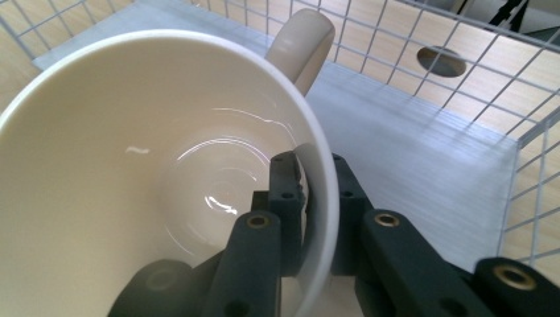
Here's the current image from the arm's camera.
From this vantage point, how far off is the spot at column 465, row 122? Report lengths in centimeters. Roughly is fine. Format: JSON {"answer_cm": 23}
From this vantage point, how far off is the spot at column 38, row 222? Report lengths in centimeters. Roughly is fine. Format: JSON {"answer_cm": 9}
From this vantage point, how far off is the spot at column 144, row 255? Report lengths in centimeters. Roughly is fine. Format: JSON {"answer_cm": 14}
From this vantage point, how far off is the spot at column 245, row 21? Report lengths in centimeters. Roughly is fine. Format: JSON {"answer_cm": 31}
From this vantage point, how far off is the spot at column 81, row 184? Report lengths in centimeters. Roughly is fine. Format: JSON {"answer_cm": 11}
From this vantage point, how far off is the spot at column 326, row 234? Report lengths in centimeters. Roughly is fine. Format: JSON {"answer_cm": 7}
